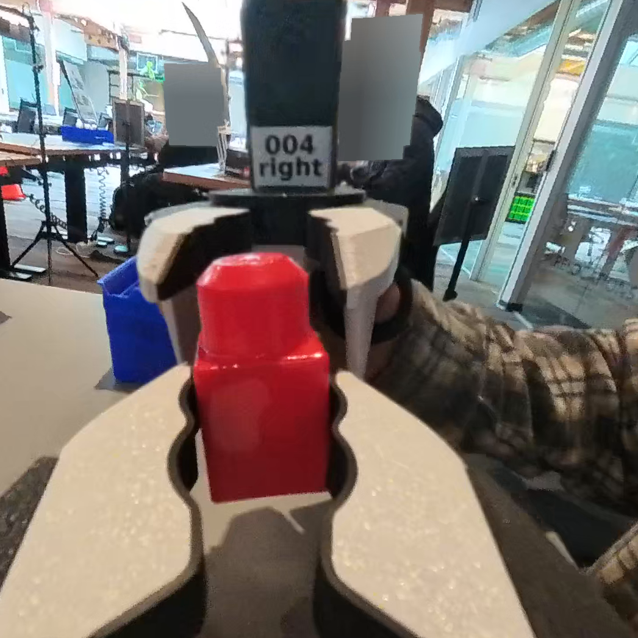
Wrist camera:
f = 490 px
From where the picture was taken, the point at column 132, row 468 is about 8.4 centimeters away.
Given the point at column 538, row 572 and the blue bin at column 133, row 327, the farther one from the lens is the blue bin at column 133, row 327.
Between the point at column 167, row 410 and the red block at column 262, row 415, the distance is 2.3 centimeters.
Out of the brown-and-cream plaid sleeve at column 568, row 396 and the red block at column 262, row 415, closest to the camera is the red block.
